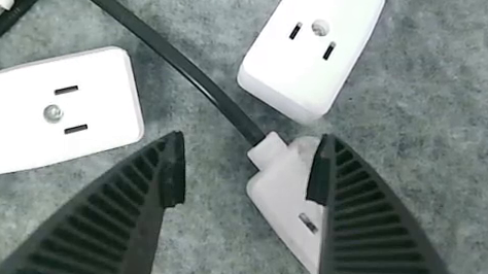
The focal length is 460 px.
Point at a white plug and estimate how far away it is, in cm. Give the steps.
Pixel: (298, 65)
Edges: (275, 9), (358, 58)
Size in pixels = √((358 − 275)² + (58 − 9)²) = 96 px
True size ≈ 3.0 cm
Distance from the camera = focal length × true size ÷ size in pixels = 460 × 3.0 ÷ 96 = 14.4 cm
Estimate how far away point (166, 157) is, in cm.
11.8
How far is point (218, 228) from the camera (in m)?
0.156
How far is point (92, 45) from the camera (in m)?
0.165
